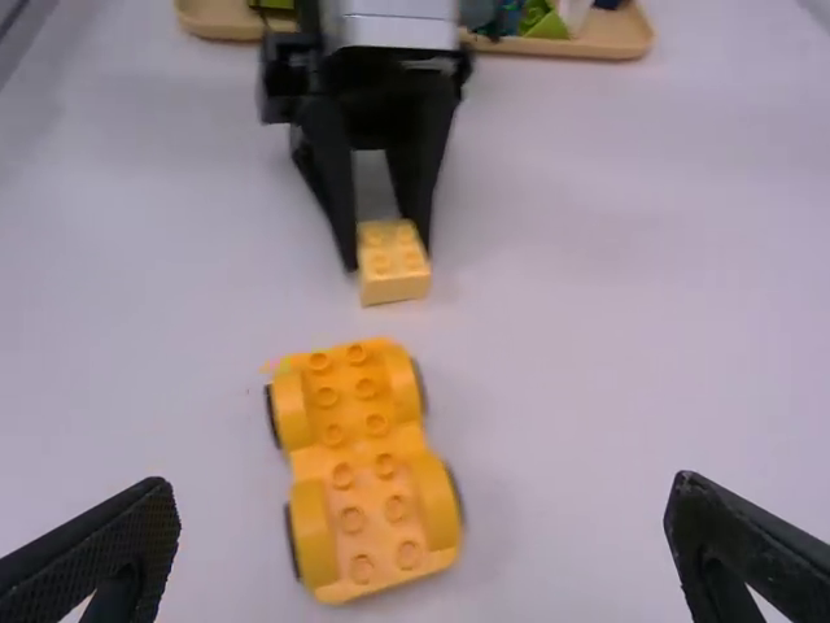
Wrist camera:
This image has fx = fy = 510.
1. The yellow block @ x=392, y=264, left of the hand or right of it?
Left.
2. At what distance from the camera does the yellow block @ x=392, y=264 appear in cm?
Roughly 24.4 cm.
